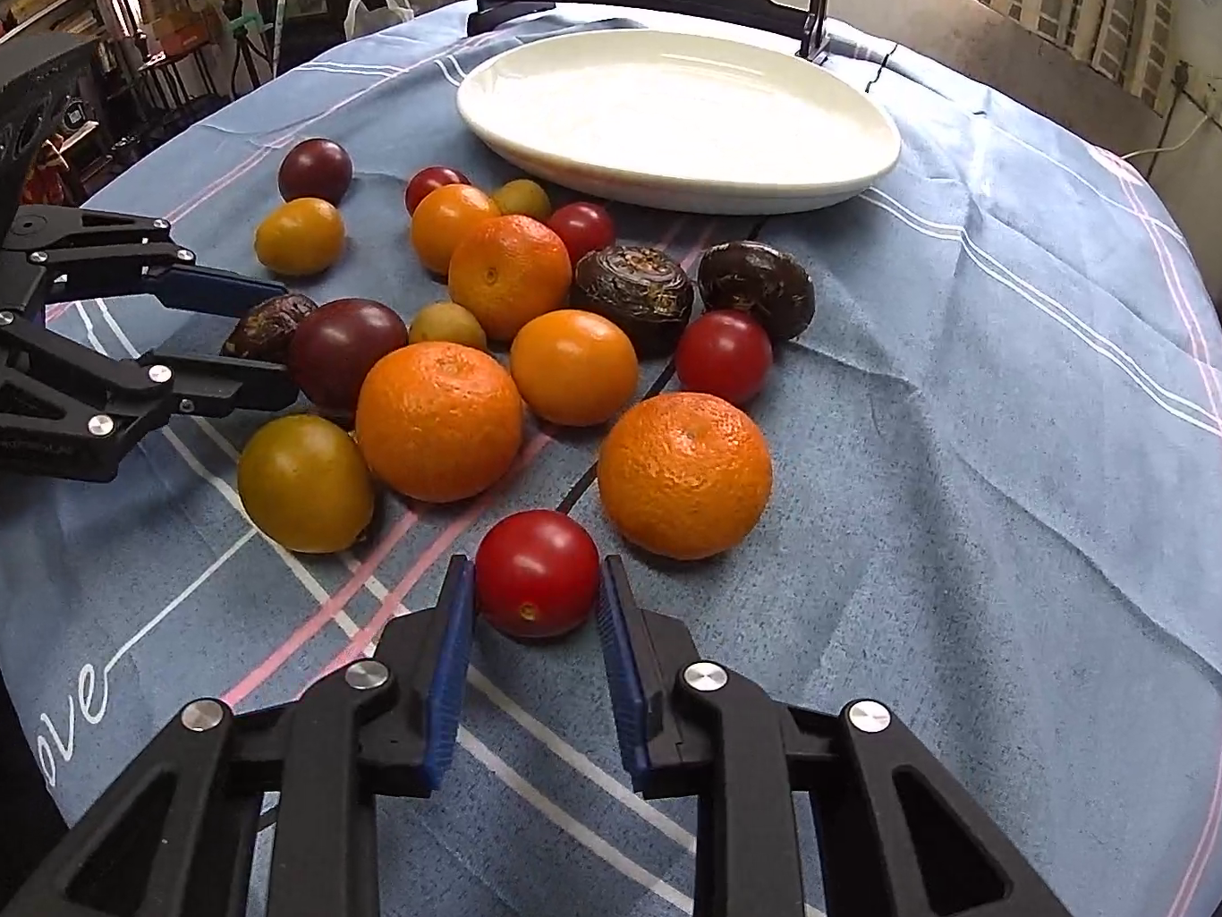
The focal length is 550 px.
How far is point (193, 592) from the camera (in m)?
0.14
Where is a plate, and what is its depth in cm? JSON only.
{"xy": [705, 124], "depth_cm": 28.0}
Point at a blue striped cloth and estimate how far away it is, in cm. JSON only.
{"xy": [998, 540], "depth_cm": 12.5}
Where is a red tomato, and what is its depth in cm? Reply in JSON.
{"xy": [536, 564], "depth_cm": 11.4}
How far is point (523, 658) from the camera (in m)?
0.13
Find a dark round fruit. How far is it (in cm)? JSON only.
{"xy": [745, 274], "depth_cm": 15.9}
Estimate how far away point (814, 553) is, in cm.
13.7
